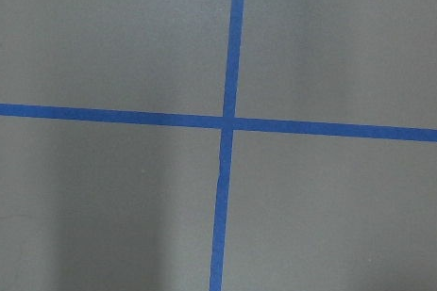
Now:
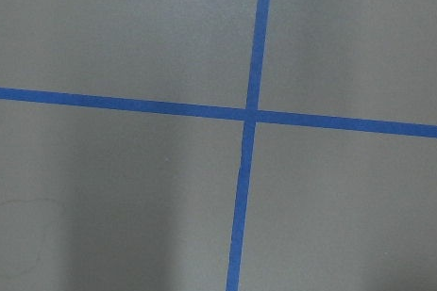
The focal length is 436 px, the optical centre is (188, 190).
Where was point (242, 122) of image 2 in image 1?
[219, 131]
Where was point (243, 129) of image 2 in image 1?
[221, 137]
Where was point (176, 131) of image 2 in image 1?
[153, 141]
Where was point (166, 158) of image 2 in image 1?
[143, 169]
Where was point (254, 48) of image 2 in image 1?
[229, 53]
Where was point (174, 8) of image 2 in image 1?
[146, 15]
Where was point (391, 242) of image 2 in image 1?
[375, 248]
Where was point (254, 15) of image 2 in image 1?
[228, 19]
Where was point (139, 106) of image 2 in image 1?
[113, 117]
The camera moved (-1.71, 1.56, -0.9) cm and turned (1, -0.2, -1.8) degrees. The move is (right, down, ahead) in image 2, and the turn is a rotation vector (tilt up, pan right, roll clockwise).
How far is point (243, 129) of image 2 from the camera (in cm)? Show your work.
Match in image 1: (221, 137)
Lens distortion: small
With the camera's turn undone = (221, 137) rotated by (-1, 0.2, 1.8) degrees = (224, 146)
Parallax in x = 224 − 243 = -19 px
Pixels from centre = 224 − 188 = 36 px
Depth = (focal length × move right − pixels from centre × move ahead) / parallax = (436 × (-1.71) − 36 × (-0.9)) / (-19) = (-745.56 − (-32.4)) / (-19) = -713.16 / (-19) = 37.5 cm
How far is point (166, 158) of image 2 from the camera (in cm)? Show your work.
Match in image 1: (143, 169)
Lens distortion: small
With the camera's turn undone = (143, 169) rotated by (-1, 0.2, 1.8) degrees = (145, 175)
Parallax in x = 145 − 166 = -21 px
Pixels from centre = 145 − 188 = -43 px
Depth = (focal length × move right − pixels from centre × move ahead) / parallax = (436 × (-1.71) − (-43) × (-0.9)) / (-21) = (-745.56 − 38.7) / (-21) = -784.26 / (-21) = 37.3 cm
